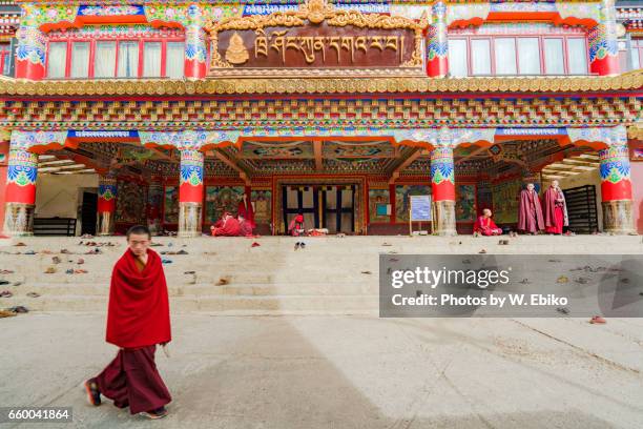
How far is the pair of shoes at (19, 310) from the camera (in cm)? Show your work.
Edge pixels: (7, 309), (29, 309)
Physical span ≈ 29.4 cm
Span in the image = 29 - 7 = 22 px
Focal length ≈ 360 px
Distance = focal length * physical span / span in the image = 360 * 29.4 / 22 = 481.1 cm
